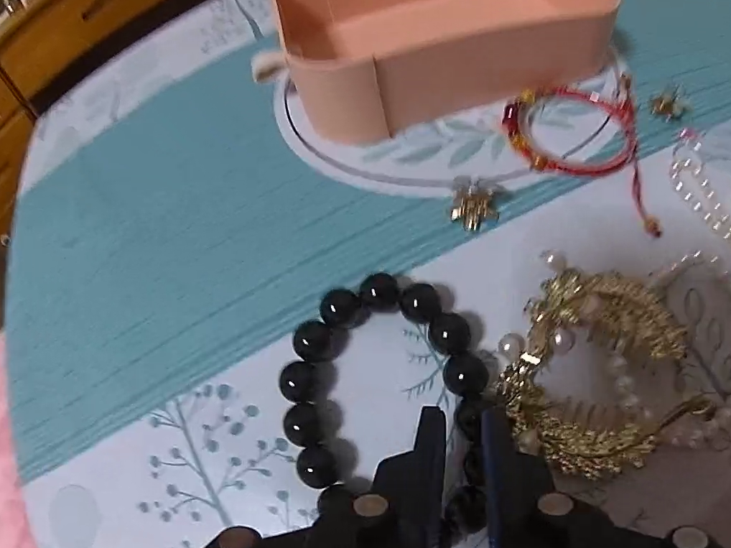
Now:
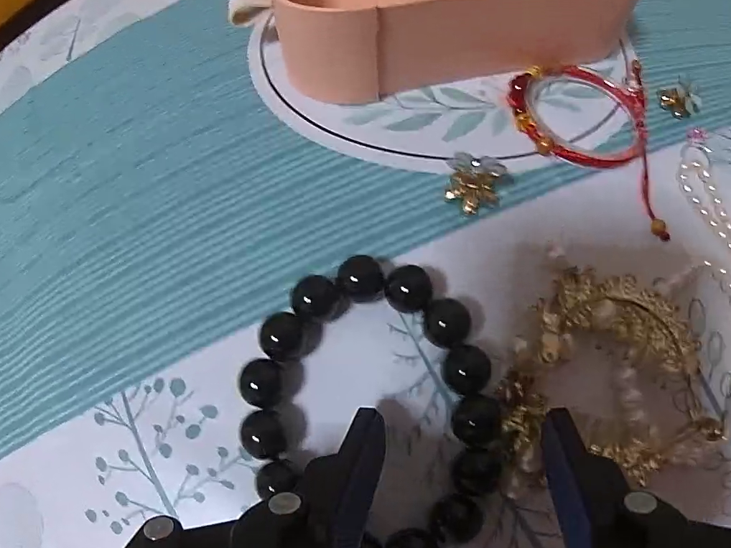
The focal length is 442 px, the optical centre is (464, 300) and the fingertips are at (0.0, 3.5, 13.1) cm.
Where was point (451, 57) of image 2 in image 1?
[451, 92]
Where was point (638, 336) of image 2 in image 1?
[626, 327]
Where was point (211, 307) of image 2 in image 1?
[253, 323]
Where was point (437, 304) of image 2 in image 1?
[443, 318]
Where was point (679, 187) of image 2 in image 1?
[671, 186]
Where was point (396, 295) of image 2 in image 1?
[409, 308]
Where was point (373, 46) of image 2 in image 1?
[377, 92]
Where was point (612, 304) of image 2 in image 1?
[597, 299]
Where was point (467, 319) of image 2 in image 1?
[467, 331]
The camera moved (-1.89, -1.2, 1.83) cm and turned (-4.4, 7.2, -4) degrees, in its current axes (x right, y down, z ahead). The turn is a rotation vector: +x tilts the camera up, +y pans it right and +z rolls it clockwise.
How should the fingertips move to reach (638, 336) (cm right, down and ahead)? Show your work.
Match in image 1: (626, 327)
Lens distortion: small
Corrected for the turn = (626, 327) rotated by (4.4, -7.2, 4) degrees = (564, 302)
Parallax in x = 564 - 638 = -74 px
Pixels from centre = 564 - 464 = 100 px
Depth = (focal length × move right - pixels from centre × move ahead) / parallax = (442 × (-1.89) - 100 × 1.83) / (-74) = (-835.38 - 183) / (-74) = -1018.38 / (-74) = 13.8 cm
Right of the camera ≈ 5.7 cm
Down from the camera ≈ 1.2 cm
From the fingertips = (right, down, depth) - fingertips = (5.7, 1.2, 13.8) - (0.0, 3.5, 13.1) = (5.7, -2.3, 0.7) cm
If I closed now, would that point be between the fingertips? no
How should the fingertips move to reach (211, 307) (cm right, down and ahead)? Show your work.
Match in image 1: (253, 323)
Lens distortion: significant, but it mostly cancels in the depth
Corrected for the turn = (253, 323) rotated by (4.4, -7.2, 4) degrees = (180, 272)
Parallax in y = 272 - 307 = -35 px
Pixels from centre = 272 - 300 = -28 px
Depth = (focal length × move down - pixels from centre × move ahead) / parallax = (442 × (-1.2) - (-28) × 1.83) / (-35) = (-530.4 - (-51.24)) / (-35) = -479.16 / (-35) = 13.7 cm
Right of the camera ≈ -8.9 cm
Down from the camera ≈ 0.3 cm
From the fingertips = (right, down, depth) - fingertips = (-8.9, 0.3, 13.7) - (0.0, 3.5, 13.1) = (-8.9, -3.2, 0.6) cm
If I closed now, would that point be between the fingertips? no
